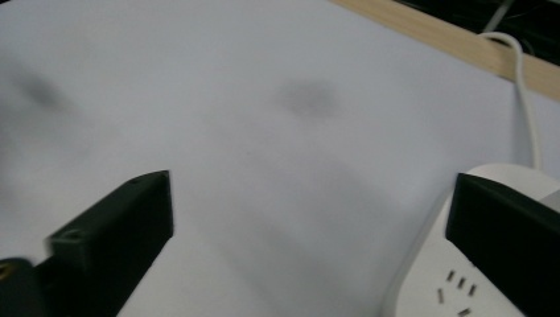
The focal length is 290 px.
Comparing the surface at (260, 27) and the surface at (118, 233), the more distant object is the surface at (260, 27).
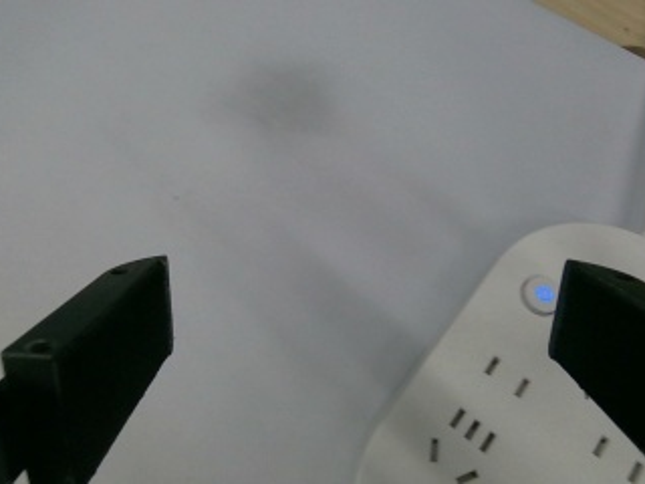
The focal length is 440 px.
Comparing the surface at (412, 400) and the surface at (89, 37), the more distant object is the surface at (89, 37).
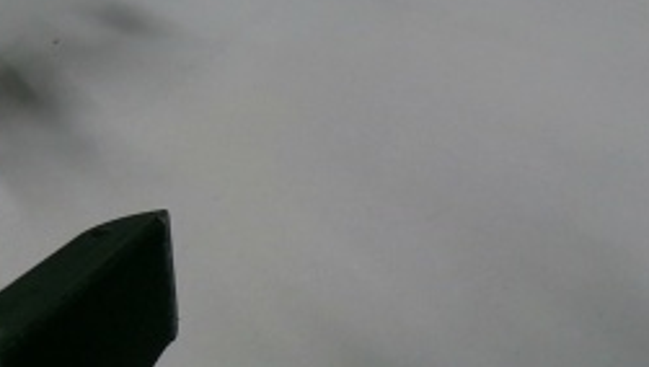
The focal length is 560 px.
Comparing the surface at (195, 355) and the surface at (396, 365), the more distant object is the surface at (195, 355).
